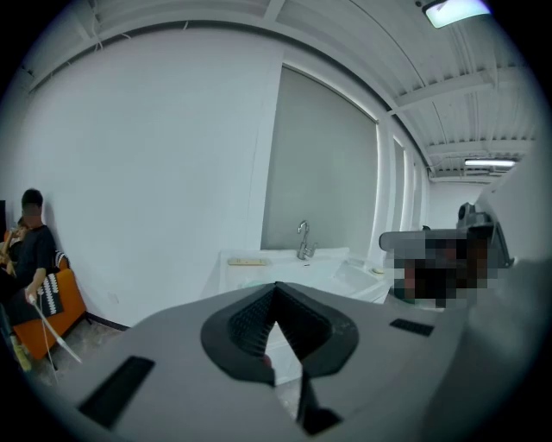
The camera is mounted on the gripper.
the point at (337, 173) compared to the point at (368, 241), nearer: point at (337, 173)
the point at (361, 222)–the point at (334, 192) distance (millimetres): 586
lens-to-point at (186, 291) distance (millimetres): 652
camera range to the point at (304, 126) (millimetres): 956
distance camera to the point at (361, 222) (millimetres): 1367
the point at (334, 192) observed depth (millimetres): 1147
